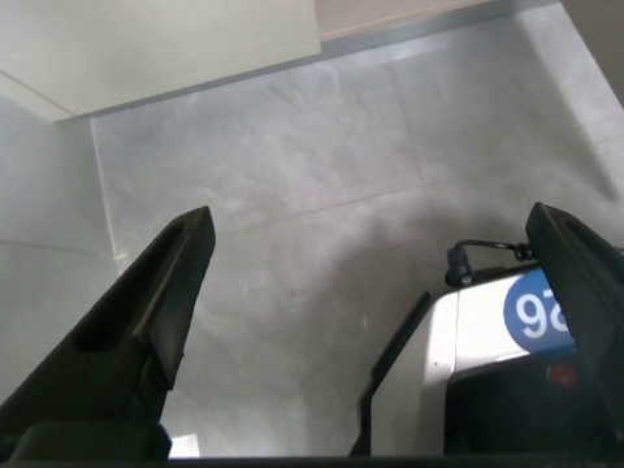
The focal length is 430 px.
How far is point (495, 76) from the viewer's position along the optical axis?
765mm

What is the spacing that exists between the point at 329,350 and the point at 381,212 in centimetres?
25.7

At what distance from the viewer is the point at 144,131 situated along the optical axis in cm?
80.5

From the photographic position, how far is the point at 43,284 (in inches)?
23.76

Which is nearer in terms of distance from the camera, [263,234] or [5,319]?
[5,319]

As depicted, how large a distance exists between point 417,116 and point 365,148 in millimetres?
113

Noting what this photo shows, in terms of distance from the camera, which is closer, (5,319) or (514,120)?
(5,319)

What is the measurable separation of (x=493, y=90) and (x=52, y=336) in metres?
0.811

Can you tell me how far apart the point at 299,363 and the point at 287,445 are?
13.9cm

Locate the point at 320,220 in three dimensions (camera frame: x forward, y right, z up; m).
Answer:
(0.759, 0.016, 0.025)

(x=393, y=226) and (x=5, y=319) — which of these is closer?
(x=5, y=319)

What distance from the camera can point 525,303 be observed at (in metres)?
0.470

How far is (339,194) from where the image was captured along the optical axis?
0.762 metres

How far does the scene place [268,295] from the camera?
751 mm

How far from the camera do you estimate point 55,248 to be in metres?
0.642

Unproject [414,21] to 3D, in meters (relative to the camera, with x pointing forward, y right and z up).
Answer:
(0.673, 0.164, 0.341)

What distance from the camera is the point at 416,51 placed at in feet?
2.562

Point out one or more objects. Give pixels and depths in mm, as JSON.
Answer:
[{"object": "grey tiled floor", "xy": [316, 143], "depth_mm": 776}]
